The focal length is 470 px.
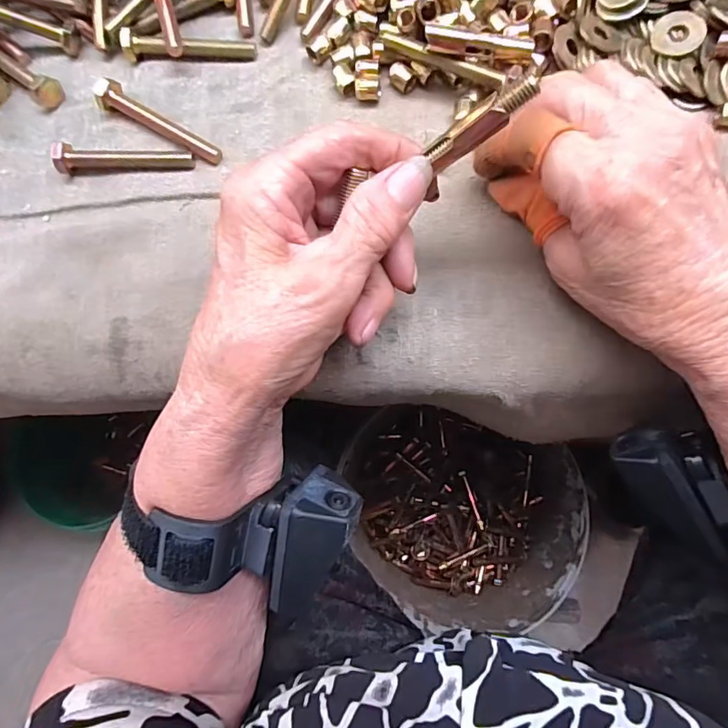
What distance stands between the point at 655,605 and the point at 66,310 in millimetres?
392

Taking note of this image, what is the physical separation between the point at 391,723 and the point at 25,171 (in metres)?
0.323

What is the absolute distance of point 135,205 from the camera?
229 millimetres

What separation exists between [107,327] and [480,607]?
484 millimetres

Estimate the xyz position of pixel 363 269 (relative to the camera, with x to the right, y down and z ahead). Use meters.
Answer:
(0.000, -0.031, 0.154)

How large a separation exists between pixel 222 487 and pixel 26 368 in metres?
0.122

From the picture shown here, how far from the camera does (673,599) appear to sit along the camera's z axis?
301 mm

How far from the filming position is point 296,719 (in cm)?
22.8

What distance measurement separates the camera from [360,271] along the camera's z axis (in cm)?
15.3

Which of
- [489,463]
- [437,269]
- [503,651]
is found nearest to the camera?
[437,269]

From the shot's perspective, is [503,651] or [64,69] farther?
[503,651]

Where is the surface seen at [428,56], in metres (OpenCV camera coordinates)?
(0.029, -0.140, 0.216)

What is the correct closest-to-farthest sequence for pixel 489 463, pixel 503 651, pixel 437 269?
pixel 437 269, pixel 503 651, pixel 489 463

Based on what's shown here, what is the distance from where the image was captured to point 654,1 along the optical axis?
21.4cm

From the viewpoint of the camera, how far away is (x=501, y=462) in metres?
0.545

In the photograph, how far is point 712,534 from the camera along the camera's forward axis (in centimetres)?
22.4

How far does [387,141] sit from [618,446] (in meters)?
0.185

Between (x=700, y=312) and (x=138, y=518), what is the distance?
0.729 feet

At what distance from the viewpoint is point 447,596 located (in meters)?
0.556

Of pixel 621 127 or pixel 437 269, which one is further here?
pixel 437 269

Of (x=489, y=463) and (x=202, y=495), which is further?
(x=489, y=463)

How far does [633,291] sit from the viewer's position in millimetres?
167

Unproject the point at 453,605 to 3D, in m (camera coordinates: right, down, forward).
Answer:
(0.102, 0.272, 0.535)
